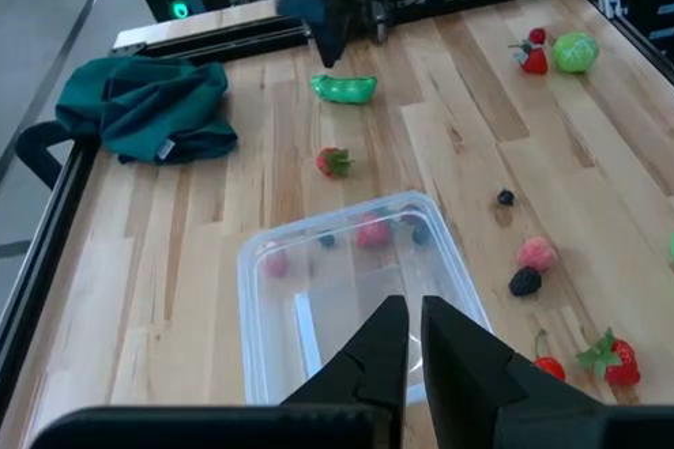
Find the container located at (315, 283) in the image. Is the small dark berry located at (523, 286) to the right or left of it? Right.
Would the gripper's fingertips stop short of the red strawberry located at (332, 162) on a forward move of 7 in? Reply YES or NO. YES.
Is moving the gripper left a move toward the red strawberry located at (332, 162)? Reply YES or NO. YES.
